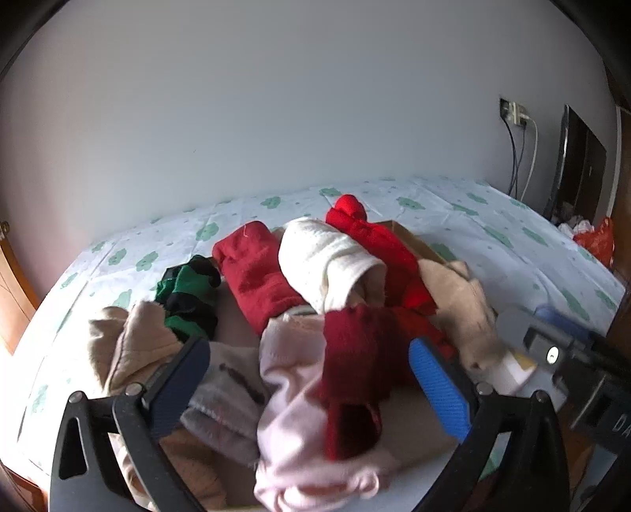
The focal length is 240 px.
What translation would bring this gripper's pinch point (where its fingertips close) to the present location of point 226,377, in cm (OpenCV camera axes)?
(-4.9, 3.1, 0.0)

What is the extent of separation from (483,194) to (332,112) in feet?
1.387

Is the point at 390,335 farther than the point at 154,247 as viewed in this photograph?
No

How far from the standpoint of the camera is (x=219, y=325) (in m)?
0.217

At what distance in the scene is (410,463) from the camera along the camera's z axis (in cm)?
9.5

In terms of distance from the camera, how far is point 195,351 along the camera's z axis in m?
0.089

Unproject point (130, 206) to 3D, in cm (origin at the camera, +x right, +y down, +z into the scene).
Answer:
(-45.2, -16.1, 47.8)

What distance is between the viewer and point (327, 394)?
0.111 metres

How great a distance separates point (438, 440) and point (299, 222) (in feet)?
0.659

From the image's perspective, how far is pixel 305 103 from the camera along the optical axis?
43.1cm

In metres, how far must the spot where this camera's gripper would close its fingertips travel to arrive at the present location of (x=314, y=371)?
0.027

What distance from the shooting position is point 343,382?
11.2 centimetres

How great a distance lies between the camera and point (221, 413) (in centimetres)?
11.2

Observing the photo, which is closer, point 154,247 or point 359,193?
point 154,247

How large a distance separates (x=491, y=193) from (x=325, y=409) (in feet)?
2.161

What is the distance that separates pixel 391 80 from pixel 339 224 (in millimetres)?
460

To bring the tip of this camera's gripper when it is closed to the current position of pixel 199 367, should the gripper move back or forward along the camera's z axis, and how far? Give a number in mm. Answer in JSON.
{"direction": "back", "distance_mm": 40}

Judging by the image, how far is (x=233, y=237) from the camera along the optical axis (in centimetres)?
25.5

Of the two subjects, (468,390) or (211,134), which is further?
(211,134)

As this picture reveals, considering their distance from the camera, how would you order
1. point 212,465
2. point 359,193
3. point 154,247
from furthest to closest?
point 359,193 → point 154,247 → point 212,465

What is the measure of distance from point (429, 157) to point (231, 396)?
667 millimetres

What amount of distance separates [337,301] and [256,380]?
0.075 m

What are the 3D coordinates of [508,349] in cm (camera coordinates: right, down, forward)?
(18.3, 7.4, 15.5)

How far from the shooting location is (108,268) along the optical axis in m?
0.350

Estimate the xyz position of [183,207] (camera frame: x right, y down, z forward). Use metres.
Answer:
(-0.303, -0.150, 0.518)

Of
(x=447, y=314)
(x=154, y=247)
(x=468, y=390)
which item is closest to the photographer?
(x=468, y=390)

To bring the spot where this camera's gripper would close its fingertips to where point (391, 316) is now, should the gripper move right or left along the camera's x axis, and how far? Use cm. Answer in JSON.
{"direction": "right", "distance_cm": 5.2}
